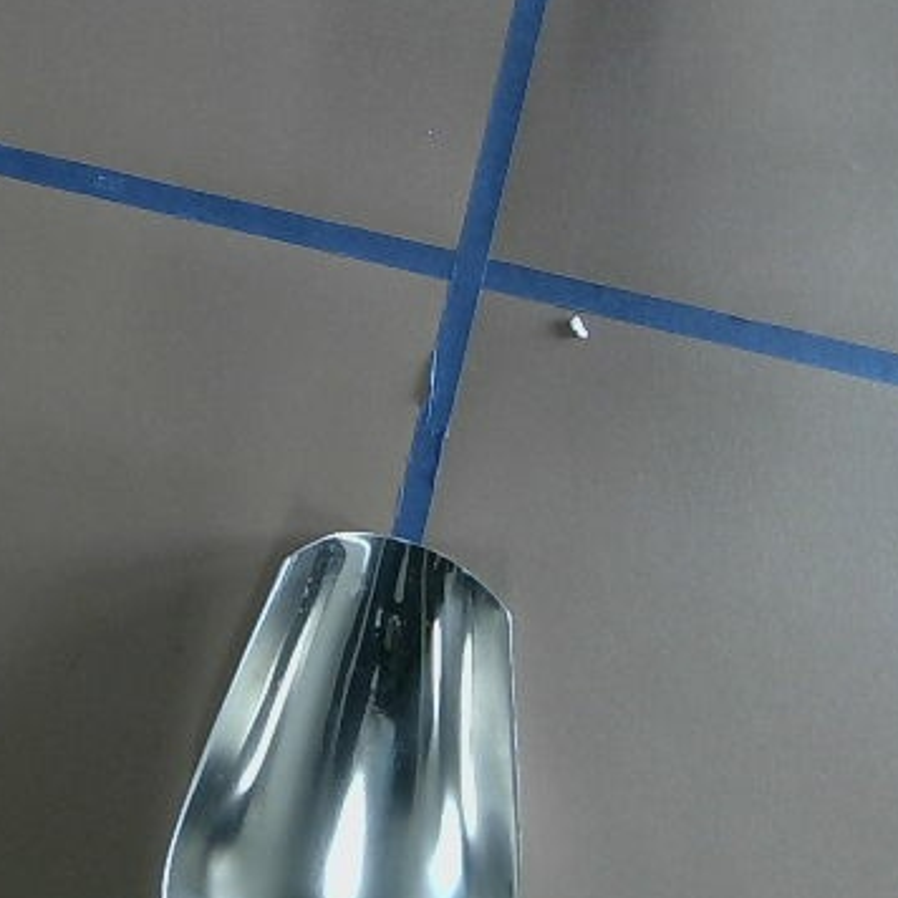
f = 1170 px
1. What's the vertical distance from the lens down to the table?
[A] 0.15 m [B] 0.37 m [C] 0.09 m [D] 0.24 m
[B] 0.37 m
